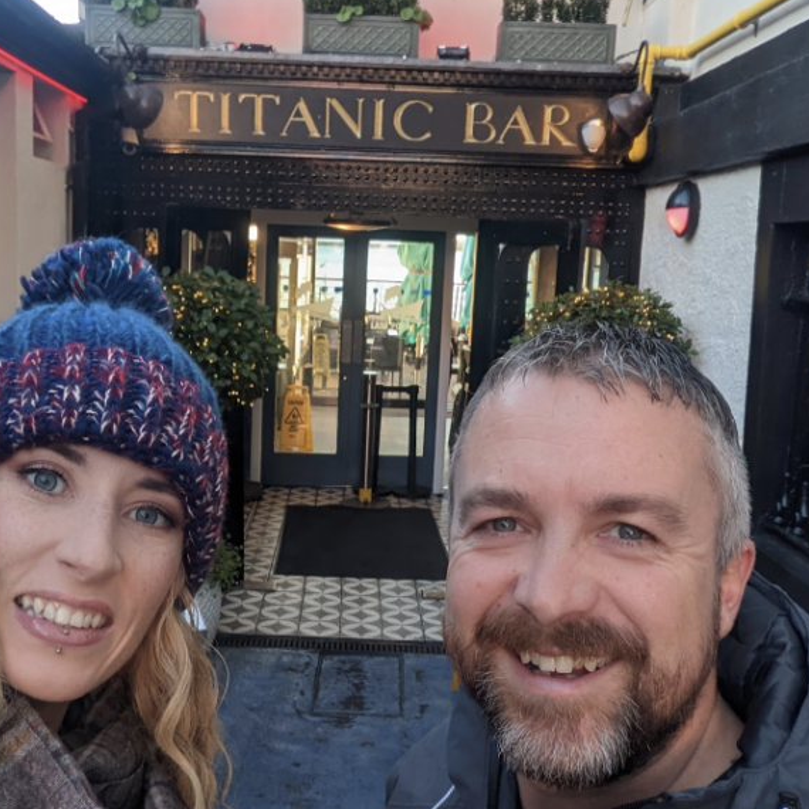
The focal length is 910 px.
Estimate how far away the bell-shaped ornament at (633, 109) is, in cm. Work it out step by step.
Edges: (634, 89), (634, 138)
Physical size: about 30.0 cm
Size in pixels = 138 - 89 = 49 px
Depth = focal length * physical size / size in pixels = 910 * 30.0 / 49 = 557.1 cm
